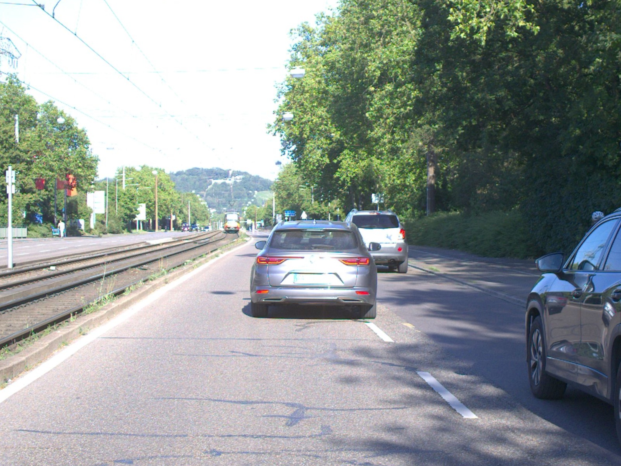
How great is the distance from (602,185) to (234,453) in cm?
2940

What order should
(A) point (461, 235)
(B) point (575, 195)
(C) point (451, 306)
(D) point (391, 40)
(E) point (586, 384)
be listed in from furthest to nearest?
(D) point (391, 40), (A) point (461, 235), (B) point (575, 195), (C) point (451, 306), (E) point (586, 384)

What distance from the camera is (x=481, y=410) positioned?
10904 millimetres

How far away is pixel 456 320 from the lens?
20.5 metres

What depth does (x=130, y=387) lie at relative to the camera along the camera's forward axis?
12026 mm

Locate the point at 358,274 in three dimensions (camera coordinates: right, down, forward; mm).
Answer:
(649, 553, 18215)

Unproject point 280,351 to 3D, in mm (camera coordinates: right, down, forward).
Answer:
(-342, 1344, 15268)

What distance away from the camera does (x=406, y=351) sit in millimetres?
15539

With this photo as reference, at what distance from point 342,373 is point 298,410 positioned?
8.58 feet

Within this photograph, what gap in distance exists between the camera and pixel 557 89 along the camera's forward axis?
40.9 metres

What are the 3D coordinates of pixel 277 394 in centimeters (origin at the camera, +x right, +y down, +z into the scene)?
(-29, 139, 1155)

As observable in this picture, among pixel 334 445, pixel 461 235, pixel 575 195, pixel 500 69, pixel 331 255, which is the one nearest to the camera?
pixel 334 445

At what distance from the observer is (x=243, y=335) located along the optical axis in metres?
17.4

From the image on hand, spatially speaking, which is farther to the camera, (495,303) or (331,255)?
(495,303)

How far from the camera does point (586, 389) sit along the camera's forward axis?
9.77 metres

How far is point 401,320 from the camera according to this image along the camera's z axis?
20363 millimetres

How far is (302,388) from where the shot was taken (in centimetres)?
1213

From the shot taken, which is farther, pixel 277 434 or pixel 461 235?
pixel 461 235

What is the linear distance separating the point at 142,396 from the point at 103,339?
17.0ft

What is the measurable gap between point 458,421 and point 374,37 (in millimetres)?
67496

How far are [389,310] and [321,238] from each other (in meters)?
4.21

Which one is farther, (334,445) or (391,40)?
(391,40)

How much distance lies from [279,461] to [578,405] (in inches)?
112
